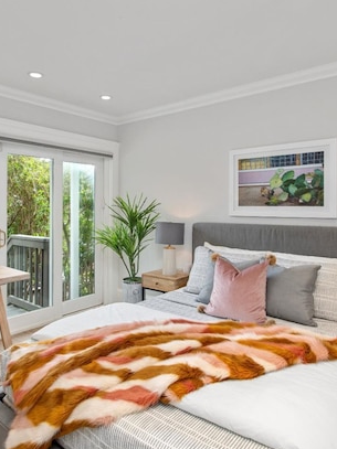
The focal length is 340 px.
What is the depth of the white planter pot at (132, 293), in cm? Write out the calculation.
Edges: (132, 280), (132, 303)
True span ≈ 25.4 cm
Apparent span = 303 − 280 = 23 px
Depth = focal length × true span / apparent span = 340 × 25.4 / 23 = 375.5 cm
